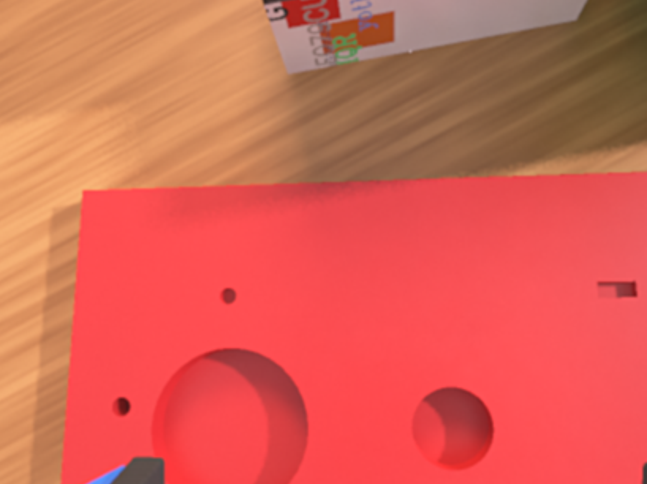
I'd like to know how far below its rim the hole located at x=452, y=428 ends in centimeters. 1
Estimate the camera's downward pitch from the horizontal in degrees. 76
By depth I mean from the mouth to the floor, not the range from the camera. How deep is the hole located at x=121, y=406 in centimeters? 1
